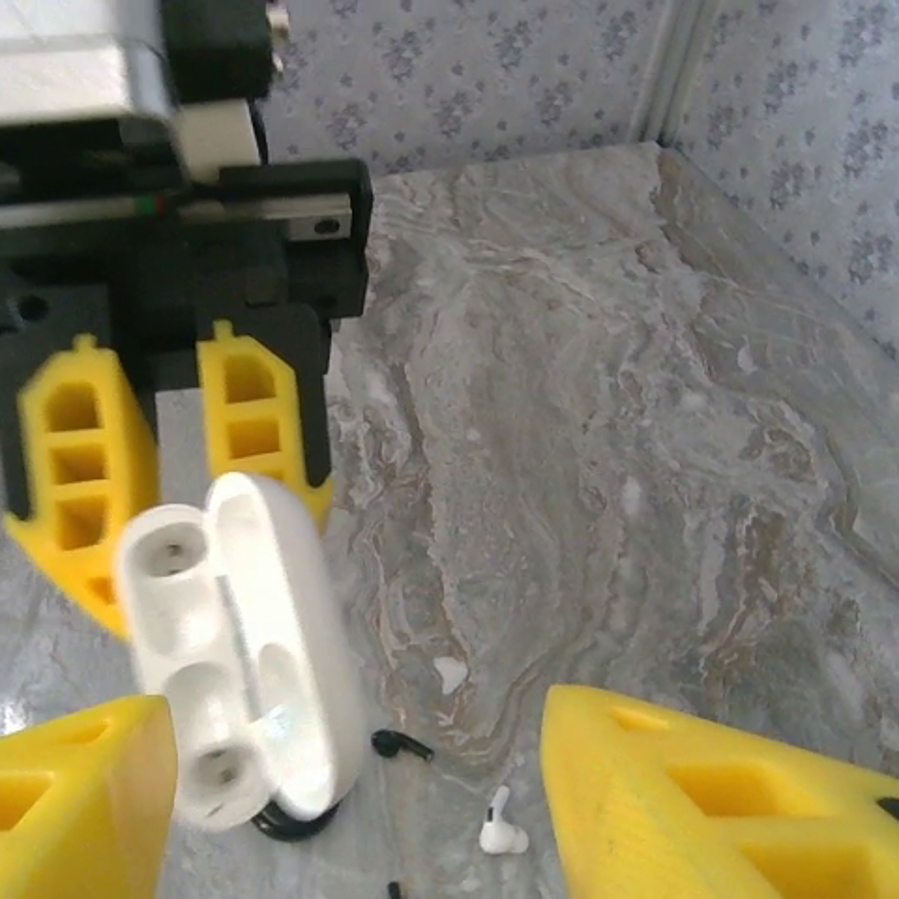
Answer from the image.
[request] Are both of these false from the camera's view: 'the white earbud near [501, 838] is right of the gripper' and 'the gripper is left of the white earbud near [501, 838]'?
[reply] No
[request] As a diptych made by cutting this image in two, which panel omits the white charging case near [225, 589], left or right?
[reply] Right
